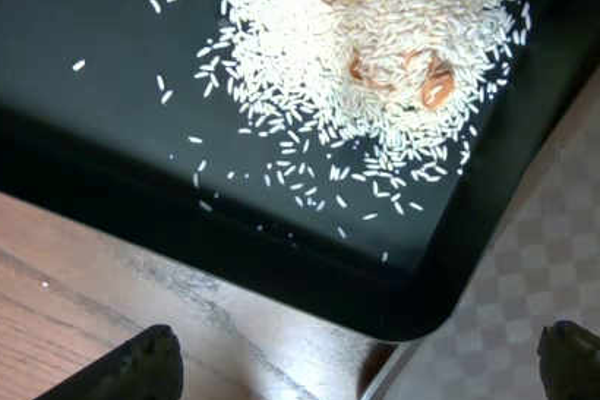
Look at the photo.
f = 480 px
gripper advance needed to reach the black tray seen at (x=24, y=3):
14.1 centimetres
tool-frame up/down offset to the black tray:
up by 5.2 centimetres
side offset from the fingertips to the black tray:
left by 14.1 centimetres
